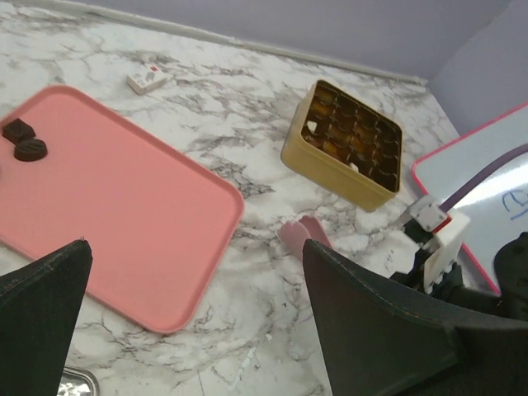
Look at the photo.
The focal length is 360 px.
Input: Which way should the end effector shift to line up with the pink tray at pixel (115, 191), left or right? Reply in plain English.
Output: Relative to the gripper, the pink tray is on the left.
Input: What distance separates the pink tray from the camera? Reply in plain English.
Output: Looking through the camera, the pink tray is about 17.0 inches away.
